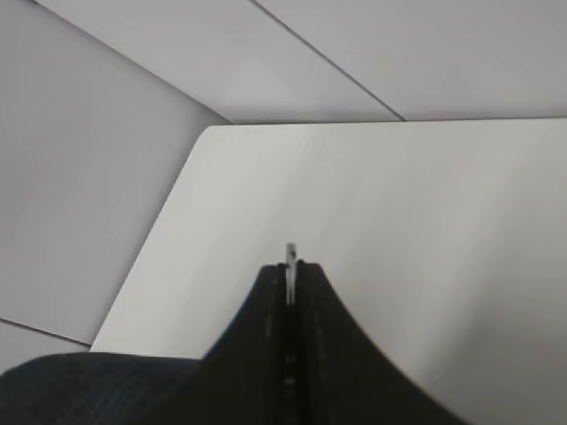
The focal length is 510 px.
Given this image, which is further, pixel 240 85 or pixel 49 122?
pixel 49 122

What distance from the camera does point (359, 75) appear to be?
1.101 feet

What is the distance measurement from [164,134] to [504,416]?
1.913 ft

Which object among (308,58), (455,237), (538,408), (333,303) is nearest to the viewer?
(333,303)

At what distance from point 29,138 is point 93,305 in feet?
0.746

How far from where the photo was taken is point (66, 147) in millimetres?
646

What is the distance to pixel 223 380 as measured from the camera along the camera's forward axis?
0.074 meters

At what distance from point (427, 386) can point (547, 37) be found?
0.551ft

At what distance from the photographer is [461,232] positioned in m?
0.274

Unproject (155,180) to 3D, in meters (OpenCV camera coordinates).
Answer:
(-0.176, -0.045, 0.705)

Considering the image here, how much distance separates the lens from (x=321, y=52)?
33.0 centimetres

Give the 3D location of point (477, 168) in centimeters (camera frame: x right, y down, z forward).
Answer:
(10.8, -2.4, 28.2)

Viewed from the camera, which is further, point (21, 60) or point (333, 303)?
point (21, 60)

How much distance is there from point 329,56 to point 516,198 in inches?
5.89

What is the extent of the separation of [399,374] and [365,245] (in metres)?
0.260

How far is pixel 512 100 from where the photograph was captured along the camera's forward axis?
271 mm

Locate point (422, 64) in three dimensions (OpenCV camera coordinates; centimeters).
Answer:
(7.7, -8.2, 28.0)

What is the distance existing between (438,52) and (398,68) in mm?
40

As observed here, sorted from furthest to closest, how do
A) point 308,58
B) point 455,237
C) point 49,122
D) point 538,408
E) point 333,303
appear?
1. point 49,122
2. point 308,58
3. point 455,237
4. point 538,408
5. point 333,303

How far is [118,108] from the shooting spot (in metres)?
0.670

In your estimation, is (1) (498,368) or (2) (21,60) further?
(2) (21,60)

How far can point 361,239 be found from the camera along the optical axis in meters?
0.339

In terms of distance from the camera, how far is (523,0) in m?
0.195
